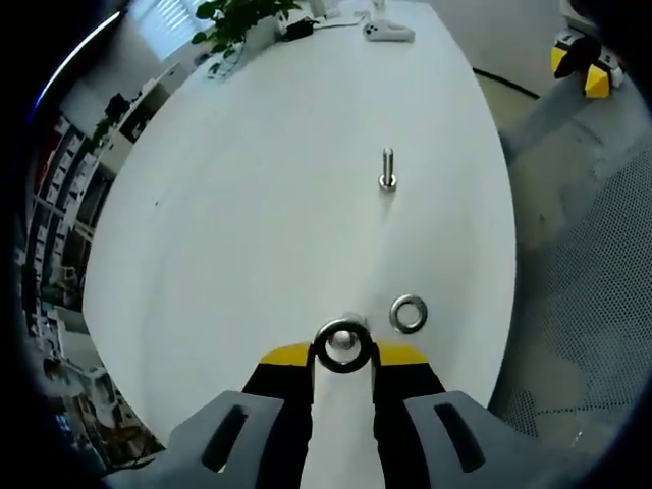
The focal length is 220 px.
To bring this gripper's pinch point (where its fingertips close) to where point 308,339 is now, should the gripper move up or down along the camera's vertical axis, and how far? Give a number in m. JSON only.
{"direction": "down", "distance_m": 0.040}

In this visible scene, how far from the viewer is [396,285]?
0.202m

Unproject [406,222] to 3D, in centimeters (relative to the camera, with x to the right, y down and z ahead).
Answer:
(7.1, -2.7, 21.7)

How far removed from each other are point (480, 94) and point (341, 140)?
0.973 ft

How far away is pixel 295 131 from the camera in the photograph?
286 millimetres

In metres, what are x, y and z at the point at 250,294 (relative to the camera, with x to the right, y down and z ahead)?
(-0.100, 0.052, 0.226)

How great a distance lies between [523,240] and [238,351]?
36.1 centimetres

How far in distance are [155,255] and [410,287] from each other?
0.403m

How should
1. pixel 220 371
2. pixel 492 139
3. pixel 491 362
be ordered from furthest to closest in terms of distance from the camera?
1. pixel 492 139
2. pixel 220 371
3. pixel 491 362

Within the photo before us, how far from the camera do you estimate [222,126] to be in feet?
1.113

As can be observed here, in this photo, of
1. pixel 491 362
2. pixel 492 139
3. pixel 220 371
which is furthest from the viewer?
pixel 492 139

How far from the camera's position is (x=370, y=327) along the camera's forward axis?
0.195 metres

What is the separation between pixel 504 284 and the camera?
17.9cm

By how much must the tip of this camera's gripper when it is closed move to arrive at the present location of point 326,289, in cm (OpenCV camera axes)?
(-1.0, -0.9, 8.8)

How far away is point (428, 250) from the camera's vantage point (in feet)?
0.674

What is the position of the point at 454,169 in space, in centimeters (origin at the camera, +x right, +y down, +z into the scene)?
(14.2, -9.7, 22.5)

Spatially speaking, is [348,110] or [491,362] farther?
[348,110]

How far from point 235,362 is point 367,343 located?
0.175 metres

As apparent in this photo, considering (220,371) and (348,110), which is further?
(348,110)

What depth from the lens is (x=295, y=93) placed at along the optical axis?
325 millimetres

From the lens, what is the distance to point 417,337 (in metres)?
0.184

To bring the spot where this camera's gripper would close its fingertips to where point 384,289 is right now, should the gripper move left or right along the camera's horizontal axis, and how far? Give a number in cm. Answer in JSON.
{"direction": "right", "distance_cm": 4.7}

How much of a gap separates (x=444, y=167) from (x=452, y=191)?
0.034m

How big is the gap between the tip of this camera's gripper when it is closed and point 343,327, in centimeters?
0.9

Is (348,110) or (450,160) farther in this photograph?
(348,110)

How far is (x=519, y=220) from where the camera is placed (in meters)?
0.195

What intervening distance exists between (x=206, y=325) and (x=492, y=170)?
0.419m
